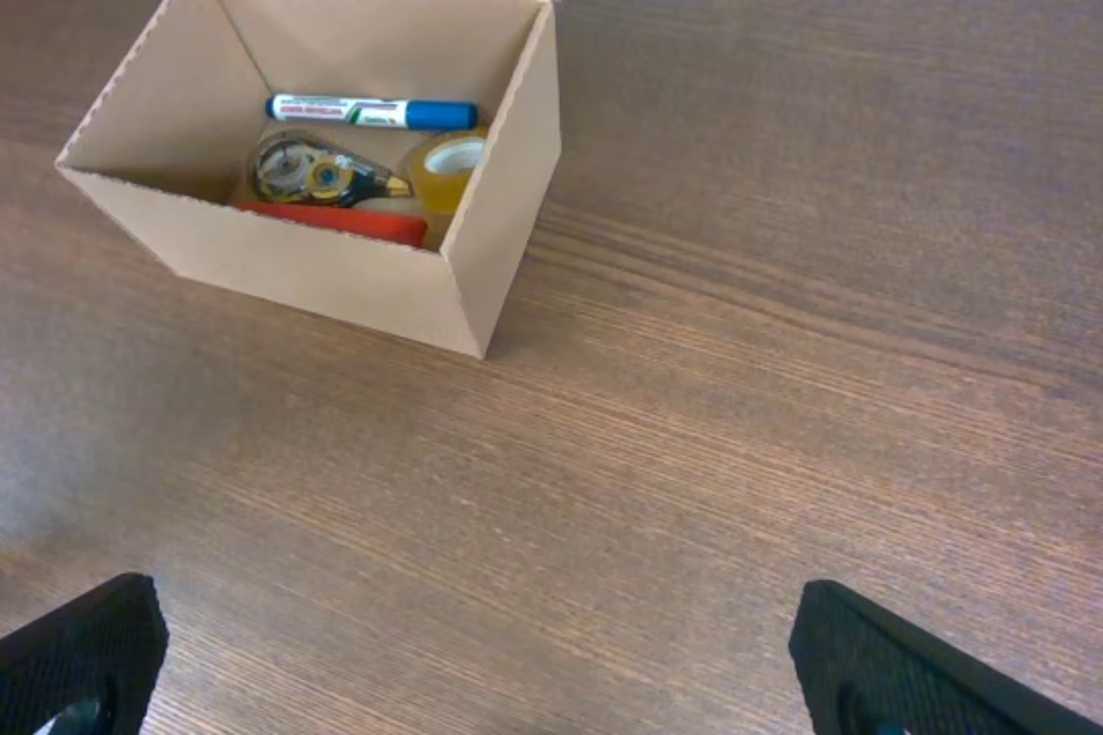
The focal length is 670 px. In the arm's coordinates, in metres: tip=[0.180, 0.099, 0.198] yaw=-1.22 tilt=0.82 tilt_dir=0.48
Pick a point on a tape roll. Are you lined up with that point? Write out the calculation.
Tape roll: pixel (442, 162)
Where the gripper would land if lowered straight down: (547, 624)
Offset right in the image ≈ -0.048 m
Offset up in the image ≈ 0.235 m
Image right, in the arm's axes = (cos(yaw), sin(yaw)) = (cos(-1.22), sin(-1.22)) = (0.344, -0.939)
Image up, in the arm's axes = (-sin(yaw), cos(yaw)) = (0.939, 0.344)
Move = offset right × image right + offset up × image up = -0.048 × (0.344, -0.939) + 0.235 × (0.939, 0.344) = (0.204, 0.126) m
Goal = tip + move = (0.180, 0.099) + (0.204, 0.126) = (0.384, 0.225) m
Distance to move = √(0.204² + 0.126²) = 0.240 m
Lined up (within 0.02 m)? 0.240 ≥ 0.02, so no
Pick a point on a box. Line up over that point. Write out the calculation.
Box: pixel (152, 160)
Where the gripper would land if lowered straight down: (547, 624)
Offset right in the image ≈ -0.190 m
Offset up in the image ≈ 0.219 m
Image right, in the arm's axes = (cos(yaw), sin(yaw)) = (cos(-1.22), sin(-1.22)) = (0.344, -0.939)
Image up, in the arm's axes = (-sin(yaw), cos(yaw)) = (0.939, 0.344)
Move = offset right × image right + offset up × image up = -0.190 × (0.344, -0.939) + 0.219 × (0.939, 0.344) = (0.140, 0.254) m
Goal = tip + move = (0.180, 0.099) + (0.140, 0.254) = (0.320, 0.353) m
Distance to move = √(0.140² + 0.254²) = 0.290 m
Lined up before moving (within 0.02 m)? 0.290 ≥ 0.02, so no
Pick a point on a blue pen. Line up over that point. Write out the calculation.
Blue pen: pixel (374, 113)
Where the gripper would land if lowered straight down: (547, 624)
Offset right in the image ≈ -0.086 m
Offset up in the image ≈ 0.268 m
Image right, in the arm's axes = (cos(yaw), sin(yaw)) = (cos(-1.22), sin(-1.22)) = (0.344, -0.939)
Image up, in the arm's axes = (-sin(yaw), cos(yaw)) = (0.939, 0.344)
Move = offset right × image right + offset up × image up = -0.086 × (0.344, -0.939) + 0.268 × (0.939, 0.344) = (0.222, 0.173) m
Goal = tip + move = (0.180, 0.099) + (0.222, 0.173) = (0.402, 0.272) m
Distance to move = √(0.222² + 0.173²) = 0.281 m
Lined up before moving (within 0.02 m)? 0.281 ≥ 0.02, so no
